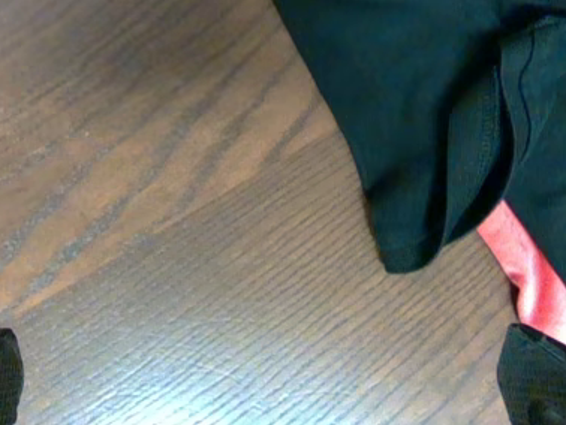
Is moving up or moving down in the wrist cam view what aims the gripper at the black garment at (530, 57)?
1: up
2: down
1
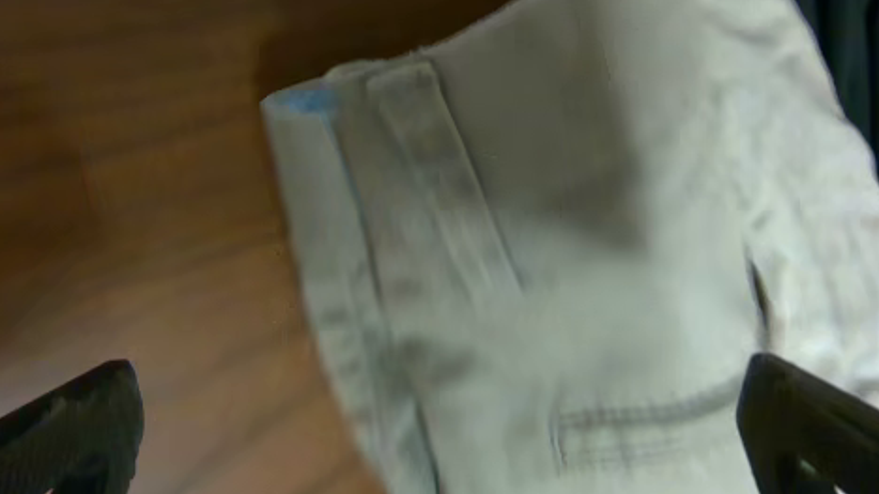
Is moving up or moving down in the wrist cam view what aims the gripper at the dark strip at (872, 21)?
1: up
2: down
1
